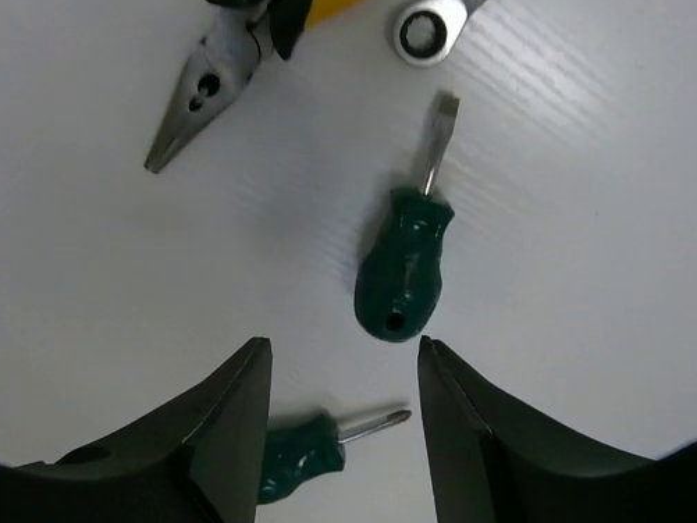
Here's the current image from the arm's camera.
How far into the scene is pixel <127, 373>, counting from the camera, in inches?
Roughly 10.6in.
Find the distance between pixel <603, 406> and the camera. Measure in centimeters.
Roughly 26.8cm.
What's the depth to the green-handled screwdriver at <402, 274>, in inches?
Roughly 8.0in.
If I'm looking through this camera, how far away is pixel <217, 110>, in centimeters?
Roughly 20.0cm.
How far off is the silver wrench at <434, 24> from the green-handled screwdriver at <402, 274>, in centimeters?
Roughly 8.8cm.
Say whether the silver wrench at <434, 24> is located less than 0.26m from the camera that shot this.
Yes.
